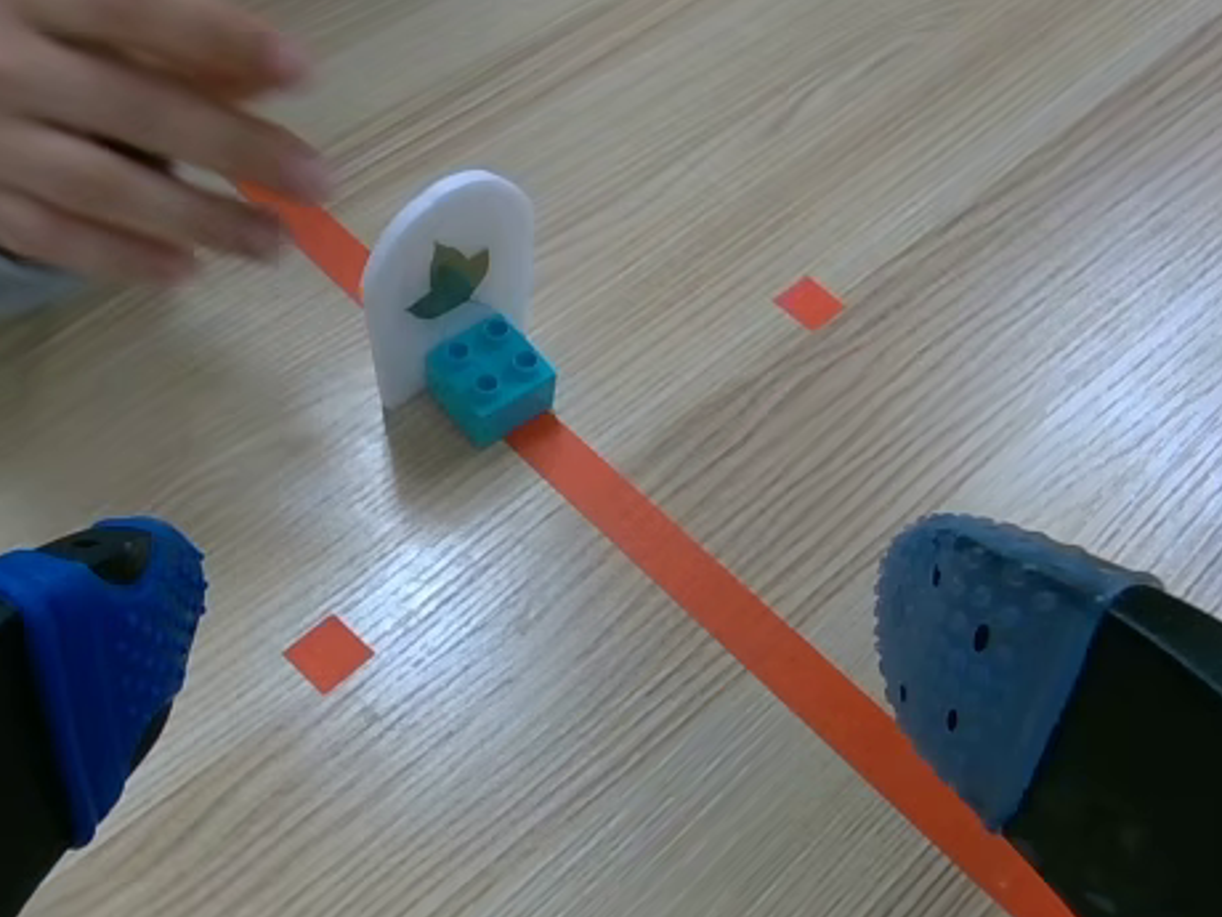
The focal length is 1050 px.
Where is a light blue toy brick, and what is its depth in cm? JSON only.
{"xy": [487, 378], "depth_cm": 34.4}
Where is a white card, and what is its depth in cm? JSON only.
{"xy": [452, 261], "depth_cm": 32.2}
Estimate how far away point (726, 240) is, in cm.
40.3
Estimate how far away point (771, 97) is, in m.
0.446
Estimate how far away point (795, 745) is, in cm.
29.7
